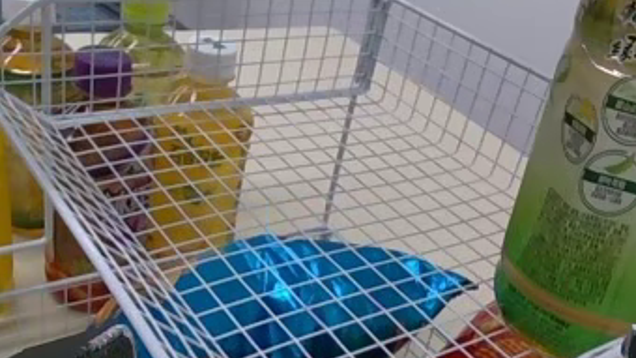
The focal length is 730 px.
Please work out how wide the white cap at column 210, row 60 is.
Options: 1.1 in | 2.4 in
1.1 in
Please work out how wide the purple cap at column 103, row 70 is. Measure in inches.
1.0 in
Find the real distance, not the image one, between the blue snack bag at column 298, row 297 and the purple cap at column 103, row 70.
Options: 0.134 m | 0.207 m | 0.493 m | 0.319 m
0.134 m
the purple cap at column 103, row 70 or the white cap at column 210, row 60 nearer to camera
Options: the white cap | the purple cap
the purple cap
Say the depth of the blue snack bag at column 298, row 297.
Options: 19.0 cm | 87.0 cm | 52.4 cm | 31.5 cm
31.5 cm
